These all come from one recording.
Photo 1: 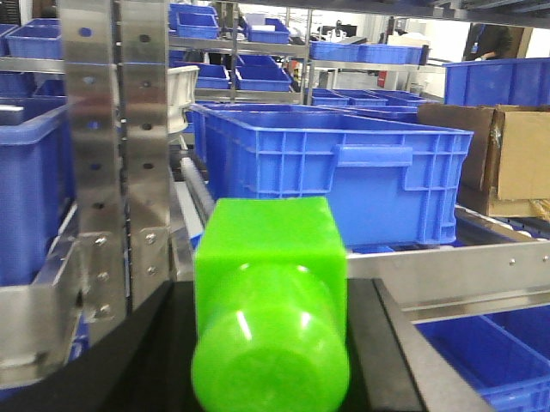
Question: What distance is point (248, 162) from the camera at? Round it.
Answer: 57 cm.

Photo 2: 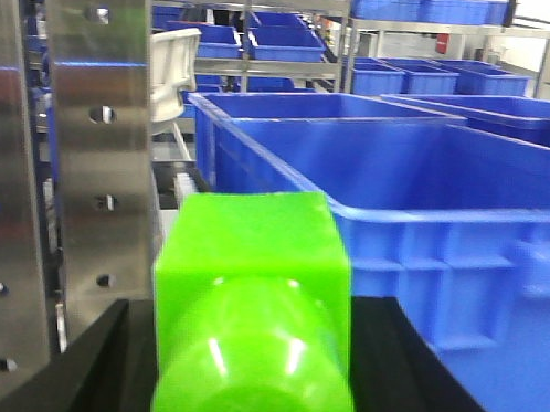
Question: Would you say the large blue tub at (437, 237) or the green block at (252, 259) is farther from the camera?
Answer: The large blue tub.

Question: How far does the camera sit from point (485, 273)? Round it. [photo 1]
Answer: 60 cm.

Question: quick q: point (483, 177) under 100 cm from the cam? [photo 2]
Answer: Yes.

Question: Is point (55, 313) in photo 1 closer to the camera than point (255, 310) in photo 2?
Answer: No.

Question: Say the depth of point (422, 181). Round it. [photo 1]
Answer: 62 cm.

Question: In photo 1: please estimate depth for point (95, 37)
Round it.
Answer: 46 cm.

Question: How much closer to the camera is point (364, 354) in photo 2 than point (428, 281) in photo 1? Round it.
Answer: 47 cm.

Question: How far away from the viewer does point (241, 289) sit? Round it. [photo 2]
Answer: 9 cm.

